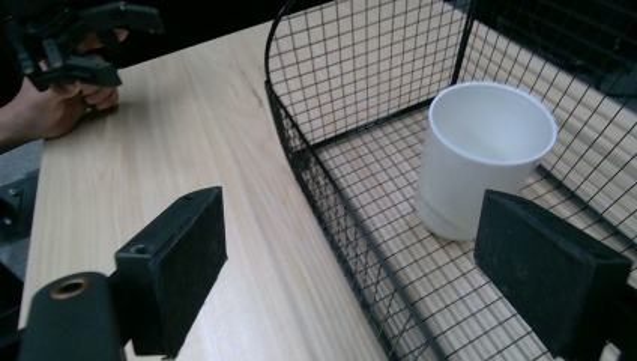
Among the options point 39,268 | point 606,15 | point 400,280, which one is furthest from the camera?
point 606,15

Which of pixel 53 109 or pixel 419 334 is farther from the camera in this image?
pixel 53 109

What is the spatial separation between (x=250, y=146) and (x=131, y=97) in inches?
8.39

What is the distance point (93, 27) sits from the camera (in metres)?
0.350

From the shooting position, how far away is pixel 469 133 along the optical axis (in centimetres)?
24.7

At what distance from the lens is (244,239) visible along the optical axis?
0.958 feet

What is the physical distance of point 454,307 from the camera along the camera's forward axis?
9.31 inches

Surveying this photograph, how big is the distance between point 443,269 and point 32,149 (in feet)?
6.097

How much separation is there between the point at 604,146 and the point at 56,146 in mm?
599

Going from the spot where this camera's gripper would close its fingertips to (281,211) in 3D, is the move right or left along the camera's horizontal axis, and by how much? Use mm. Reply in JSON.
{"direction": "left", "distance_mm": 43}

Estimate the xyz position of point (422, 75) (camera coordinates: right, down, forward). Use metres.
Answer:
(0.128, -0.128, 0.399)

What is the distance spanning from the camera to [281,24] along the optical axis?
516mm

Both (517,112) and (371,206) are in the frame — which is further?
(371,206)

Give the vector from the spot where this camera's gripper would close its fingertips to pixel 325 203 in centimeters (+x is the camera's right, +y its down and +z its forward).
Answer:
(-0.2, 1.5, 19.1)

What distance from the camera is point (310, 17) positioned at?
515mm

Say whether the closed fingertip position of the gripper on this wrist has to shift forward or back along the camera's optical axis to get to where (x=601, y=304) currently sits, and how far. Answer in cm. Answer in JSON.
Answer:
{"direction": "back", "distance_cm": 5.3}

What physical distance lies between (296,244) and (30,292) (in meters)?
0.235

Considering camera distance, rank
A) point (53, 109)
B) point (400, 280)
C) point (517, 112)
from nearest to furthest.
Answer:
point (517, 112) → point (400, 280) → point (53, 109)

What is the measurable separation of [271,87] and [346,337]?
0.659ft

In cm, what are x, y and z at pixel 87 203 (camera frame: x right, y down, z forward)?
(-23.9, 2.5, 33.7)

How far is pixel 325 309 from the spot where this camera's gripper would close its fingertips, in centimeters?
16.5

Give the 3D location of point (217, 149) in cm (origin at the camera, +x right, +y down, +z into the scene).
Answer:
(-11.3, -3.4, 36.5)

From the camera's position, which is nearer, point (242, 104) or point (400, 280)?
point (400, 280)

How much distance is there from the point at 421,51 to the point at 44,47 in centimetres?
42.2

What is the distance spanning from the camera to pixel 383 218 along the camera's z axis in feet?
0.944

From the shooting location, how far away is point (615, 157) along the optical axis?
29.8cm

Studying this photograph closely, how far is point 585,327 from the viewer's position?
61 millimetres
